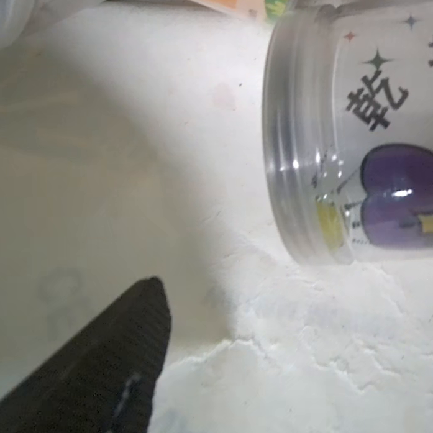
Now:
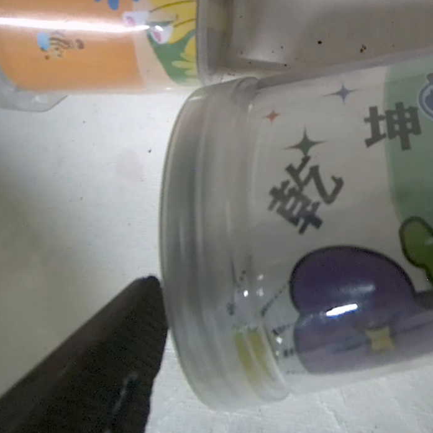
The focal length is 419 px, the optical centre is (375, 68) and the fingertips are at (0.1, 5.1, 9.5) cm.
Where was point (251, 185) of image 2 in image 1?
[332, 90]
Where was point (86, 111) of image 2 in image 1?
[190, 50]
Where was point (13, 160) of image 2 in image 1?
[134, 91]
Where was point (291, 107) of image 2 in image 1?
[366, 30]
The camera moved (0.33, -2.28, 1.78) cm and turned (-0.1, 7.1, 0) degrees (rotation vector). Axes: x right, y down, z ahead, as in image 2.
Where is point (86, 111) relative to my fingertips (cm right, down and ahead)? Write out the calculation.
Same point in image 1: (190, 50)
Lens distortion: small
With the camera's turn undone = (190, 50) rotated by (0.1, -7.1, 0) degrees = (124, 48)
Disparity in y = 48 - 111 = -63 px
Pixels from centre = 48 - 68 = -20 px
Depth = (focal length × move down - pixels from centre × move ahead) / disparity = (419 × (-2.28) - (-20) × 1.78) / (-63) = (-955.32 - (-35.6)) / (-63) = -919.72 / (-63) = 14.6 cm
Right of the camera ≈ -10.2 cm
Down from the camera ≈ 1.4 cm
Offset = (right, down, depth) - fingertips = (-10.2, 1.4, 14.6) - (0.1, 5.1, 9.5) = (-10.3, -3.7, 5.1) cm
Would closing now pinch that exact spot? no
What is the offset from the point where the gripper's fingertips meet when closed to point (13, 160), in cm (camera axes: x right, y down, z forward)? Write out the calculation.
Same point in image 1: (134, 91)
Lens distortion: small
With the camera's turn undone = (134, 91) rotated by (0.1, -7.1, 0) degrees = (59, 92)
Disparity in y = 92 - 160 = -68 px
Pixels from centre = 92 - 68 = 24 px
Depth = (focal length × move down - pixels from centre × move ahead) / disparity = (419 × (-2.28) - 24 × 1.78) / (-68) = (-955.32 - 42.72) / (-68) = -998.04 / (-68) = 14.7 cm
Right of the camera ≈ -12.8 cm
Down from the camera ≈ 3.0 cm
Offset = (right, down, depth) - fingertips = (-12.8, 3.0, 14.7) - (0.1, 5.1, 9.5) = (-12.9, -2.1, 5.2) cm
Would closing now pinch that exact spot? no
